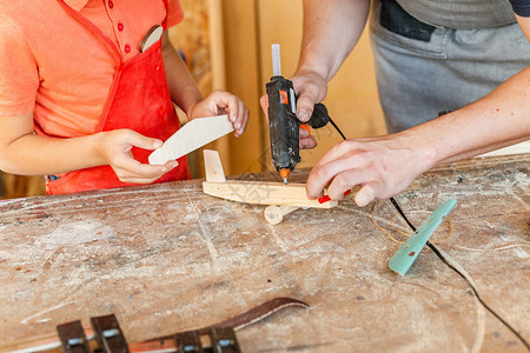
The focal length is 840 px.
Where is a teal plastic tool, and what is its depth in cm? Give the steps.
Location: (419, 239)
Endpoints: (393, 270), (452, 199)
Size in the image = sqrt((452 - 393)**2 + (270 - 199)**2) = 92 px
Actual size ~ 11.5 cm
Distance from the camera = focal length * actual size / size in the image = 840 * 11.5 / 92 = 105.0 cm
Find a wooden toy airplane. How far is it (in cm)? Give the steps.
Location: (258, 191)
Endpoints: (206, 175), (336, 205)
Size in the image = sqrt((336 - 206)**2 + (205 - 175)**2) = 133 px
Actual size ~ 19.2 cm
Distance from the camera = focal length * actual size / size in the image = 840 * 19.2 / 133 = 121.3 cm
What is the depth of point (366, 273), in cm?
103.3
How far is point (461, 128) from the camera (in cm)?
109.3
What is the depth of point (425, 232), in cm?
107.0
